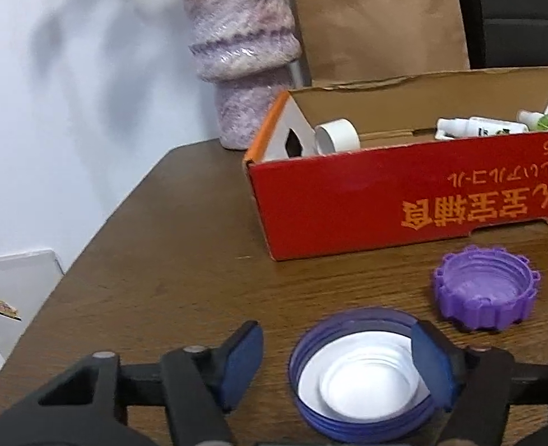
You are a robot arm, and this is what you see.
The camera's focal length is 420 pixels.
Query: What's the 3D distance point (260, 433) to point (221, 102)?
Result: 16.5 inches
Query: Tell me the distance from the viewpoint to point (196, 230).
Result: 13.8 inches
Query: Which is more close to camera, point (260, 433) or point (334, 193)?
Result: Point (260, 433)
